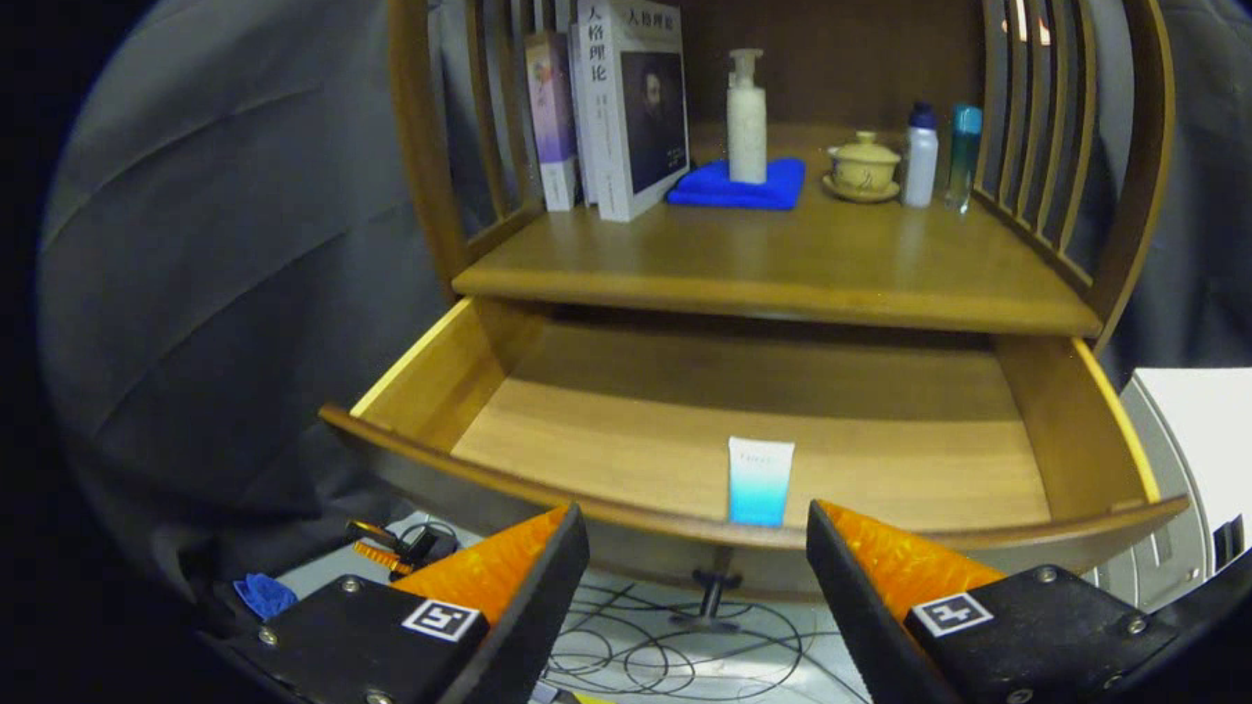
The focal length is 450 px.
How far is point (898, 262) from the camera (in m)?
0.330
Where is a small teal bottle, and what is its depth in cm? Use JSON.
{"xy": [964, 142], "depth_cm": 40.4}
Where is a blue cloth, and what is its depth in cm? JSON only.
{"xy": [700, 190], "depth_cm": 46.2}
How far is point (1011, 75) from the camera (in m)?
0.325
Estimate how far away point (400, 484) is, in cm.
24.0
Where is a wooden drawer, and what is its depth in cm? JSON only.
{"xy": [558, 402], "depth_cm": 37.6}
